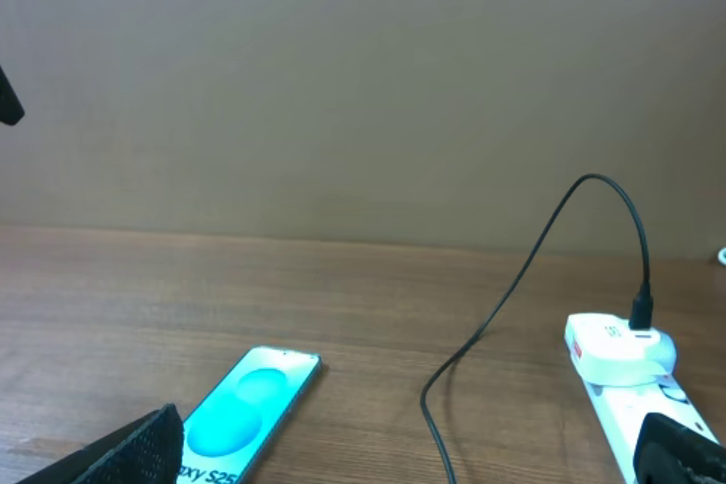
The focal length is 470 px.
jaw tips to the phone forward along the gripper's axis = 18.8 cm
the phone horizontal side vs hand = Left
